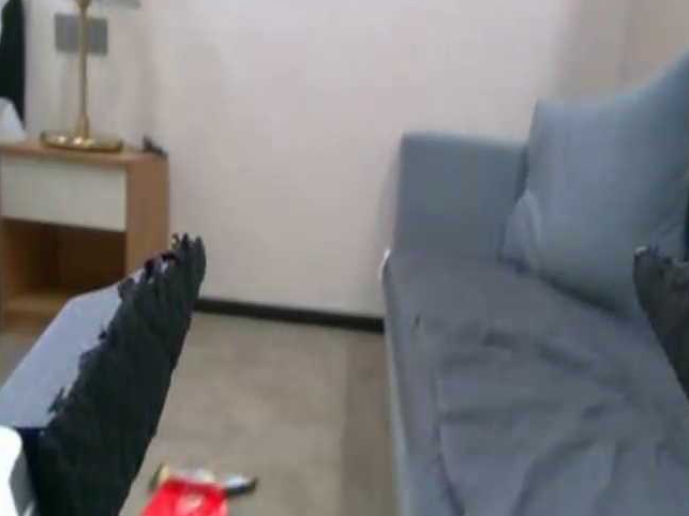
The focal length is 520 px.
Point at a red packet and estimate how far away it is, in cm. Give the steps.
Position in the image: (183, 507)
Edge pixels: (147, 504), (226, 514)
Size in pixels = √((226 - 147)² + (514 - 504)²) = 80 px
Actual size ≈ 15.2 cm
Depth = focal length × actual size / size in pixels = 520 × 15.2 / 80 = 98.8 cm
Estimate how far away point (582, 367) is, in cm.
90.6
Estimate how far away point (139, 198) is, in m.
1.648
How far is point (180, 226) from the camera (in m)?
1.924
